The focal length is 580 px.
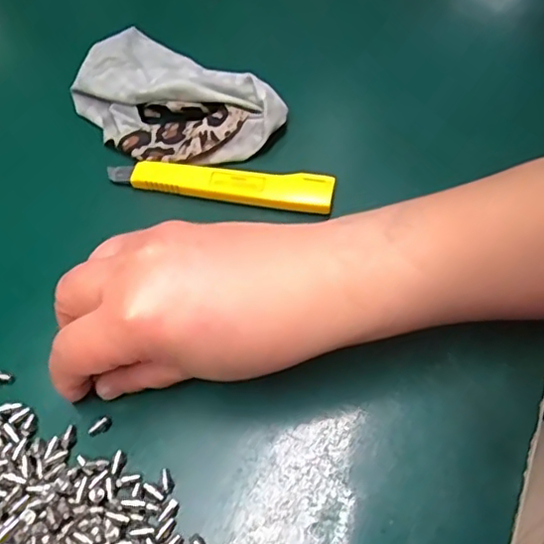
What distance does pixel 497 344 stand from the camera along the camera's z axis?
280 mm

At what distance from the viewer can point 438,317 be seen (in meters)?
0.245

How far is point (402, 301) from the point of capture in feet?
0.756

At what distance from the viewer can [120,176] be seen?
1.103ft

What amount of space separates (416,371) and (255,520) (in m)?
0.098

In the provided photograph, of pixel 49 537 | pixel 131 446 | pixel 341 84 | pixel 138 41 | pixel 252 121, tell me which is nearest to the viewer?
pixel 49 537

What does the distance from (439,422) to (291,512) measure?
0.250ft

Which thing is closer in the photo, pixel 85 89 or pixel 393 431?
pixel 393 431

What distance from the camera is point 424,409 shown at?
265 millimetres

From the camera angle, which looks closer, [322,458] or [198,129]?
[322,458]

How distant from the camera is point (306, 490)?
25.1 cm

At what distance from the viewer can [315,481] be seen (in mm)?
253

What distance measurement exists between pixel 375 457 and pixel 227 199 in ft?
0.510

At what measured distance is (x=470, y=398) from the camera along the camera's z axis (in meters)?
0.268

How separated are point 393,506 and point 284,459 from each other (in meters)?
0.050

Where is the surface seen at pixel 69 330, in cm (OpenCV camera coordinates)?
(-8.0, 2.3, 23.5)

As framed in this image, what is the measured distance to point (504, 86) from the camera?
0.632m

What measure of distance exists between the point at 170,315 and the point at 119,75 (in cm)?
20.0

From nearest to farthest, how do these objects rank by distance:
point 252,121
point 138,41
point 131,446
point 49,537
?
point 49,537
point 131,446
point 252,121
point 138,41

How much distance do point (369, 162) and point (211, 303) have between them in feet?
2.516

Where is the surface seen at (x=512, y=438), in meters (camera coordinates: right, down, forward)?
(0.106, 0.073, 0.257)

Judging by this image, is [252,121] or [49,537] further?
[252,121]

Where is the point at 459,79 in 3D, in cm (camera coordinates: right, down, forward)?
(22.2, -22.8, 67.9)
